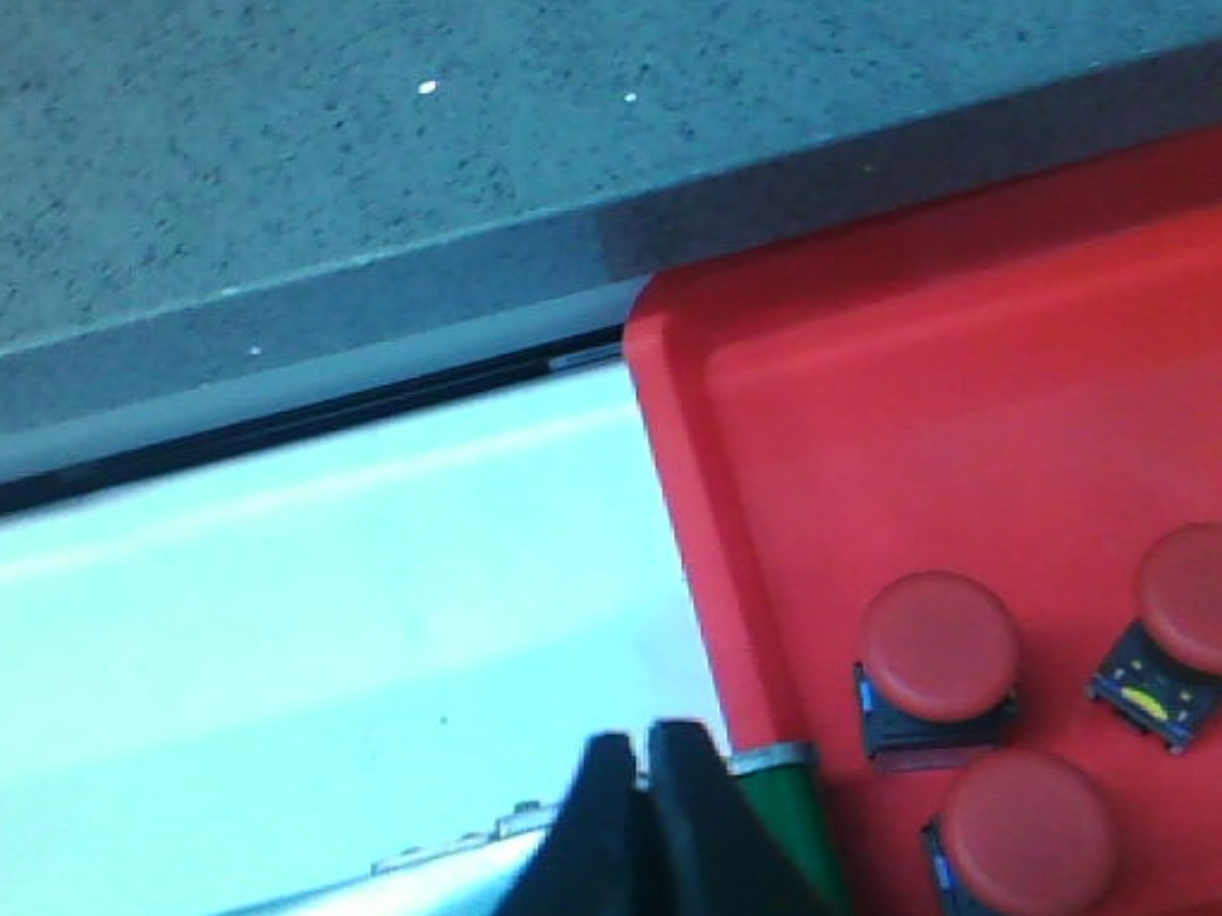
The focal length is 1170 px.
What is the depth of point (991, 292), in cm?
39.1
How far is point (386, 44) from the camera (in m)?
0.363
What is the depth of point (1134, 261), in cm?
38.8
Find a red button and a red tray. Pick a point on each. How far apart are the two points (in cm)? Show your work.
Red button: pixel (1029, 835), depth ≈ 25.0 cm
Red tray: pixel (1003, 383), depth ≈ 38.2 cm
Offset in the image plane ≈ 11.4 cm
Depth offset = 38.2 − 25.0 = 13.2 cm
Distance = √(offset in the image plane² + depth offset²) = √(11.4² + 13.2²) = 17.4 cm
